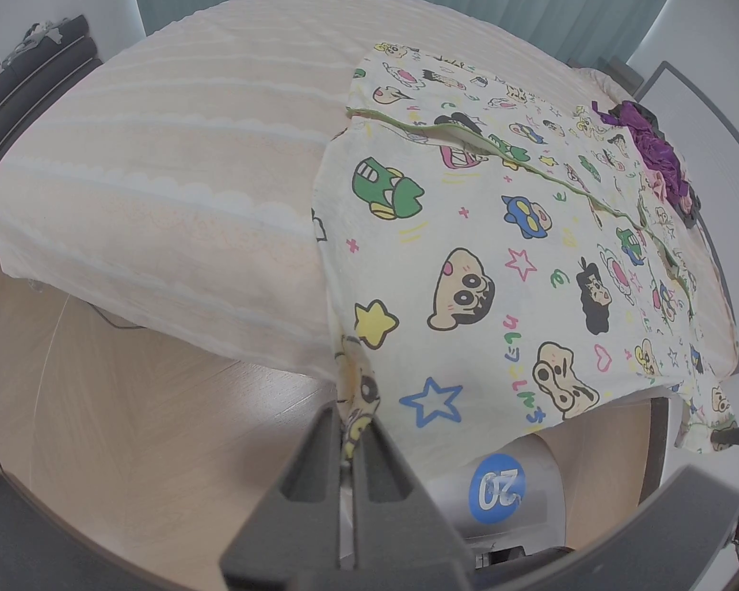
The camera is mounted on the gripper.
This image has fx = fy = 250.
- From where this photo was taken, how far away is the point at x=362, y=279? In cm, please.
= 12.1
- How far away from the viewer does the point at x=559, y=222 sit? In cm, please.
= 18.0
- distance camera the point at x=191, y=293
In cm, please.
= 14.9
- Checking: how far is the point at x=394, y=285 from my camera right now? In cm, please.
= 12.6
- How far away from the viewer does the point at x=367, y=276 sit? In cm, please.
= 12.2
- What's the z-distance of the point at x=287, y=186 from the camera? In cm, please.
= 14.3
